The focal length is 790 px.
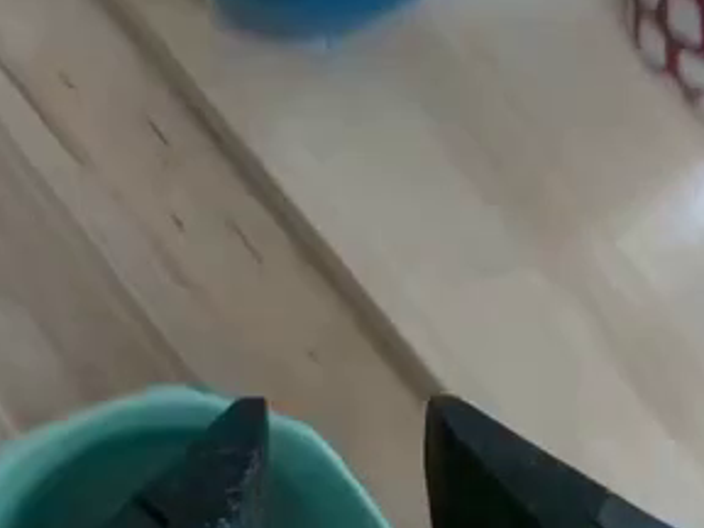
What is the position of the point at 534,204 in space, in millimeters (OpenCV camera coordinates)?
(48, -16, 220)

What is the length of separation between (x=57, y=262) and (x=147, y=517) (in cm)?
17.5

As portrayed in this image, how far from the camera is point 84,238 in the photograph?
0.754 feet

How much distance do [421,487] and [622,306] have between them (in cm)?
8.0

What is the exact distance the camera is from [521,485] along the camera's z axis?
0.258 ft

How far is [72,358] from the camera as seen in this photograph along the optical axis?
0.731ft

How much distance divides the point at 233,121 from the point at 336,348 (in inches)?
3.13

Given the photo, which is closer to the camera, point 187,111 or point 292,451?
point 292,451

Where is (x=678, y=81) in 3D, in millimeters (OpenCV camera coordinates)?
(90, -51, 232)

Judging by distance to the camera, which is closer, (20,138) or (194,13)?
(194,13)

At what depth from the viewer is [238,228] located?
24.3 cm

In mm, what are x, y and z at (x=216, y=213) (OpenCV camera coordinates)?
(-42, -15, 242)

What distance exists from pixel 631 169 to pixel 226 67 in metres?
0.115

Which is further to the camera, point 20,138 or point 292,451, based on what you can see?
point 20,138

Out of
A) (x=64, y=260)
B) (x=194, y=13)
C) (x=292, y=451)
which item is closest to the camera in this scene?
(x=292, y=451)

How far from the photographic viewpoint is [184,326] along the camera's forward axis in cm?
23.3

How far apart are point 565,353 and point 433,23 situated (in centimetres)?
9.6

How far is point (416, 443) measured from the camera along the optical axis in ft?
0.806

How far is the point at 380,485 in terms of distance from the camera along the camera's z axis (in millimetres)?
240

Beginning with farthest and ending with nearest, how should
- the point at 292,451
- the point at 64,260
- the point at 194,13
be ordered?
the point at 64,260, the point at 194,13, the point at 292,451

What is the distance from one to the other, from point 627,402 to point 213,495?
16.8 centimetres

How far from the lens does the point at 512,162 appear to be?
220 mm

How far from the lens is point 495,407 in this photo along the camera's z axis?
207mm
